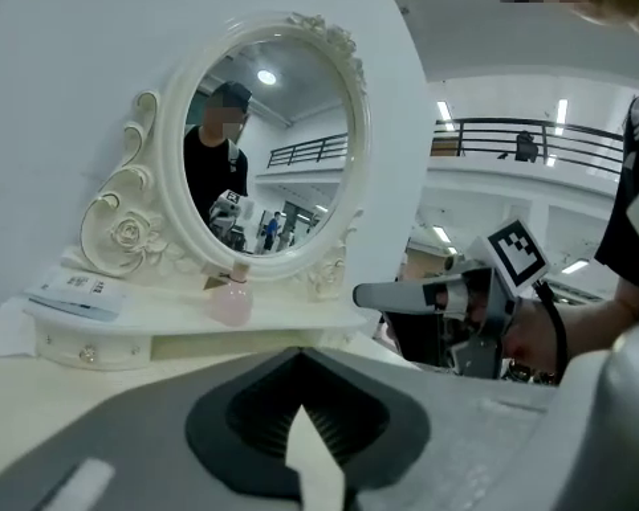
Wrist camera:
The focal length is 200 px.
(1) Say the depth of the small bottle @ (x=232, y=301). (in cm)
Solution: It's about 30.7 cm away.
(2) Depth to point (x=288, y=184), please. (in cm)
Solution: I'd estimate 47.3 cm.
(3) Assess if point (x=309, y=224) is at a larger distance from the camera than point (x=155, y=359). True or false?
Solution: True
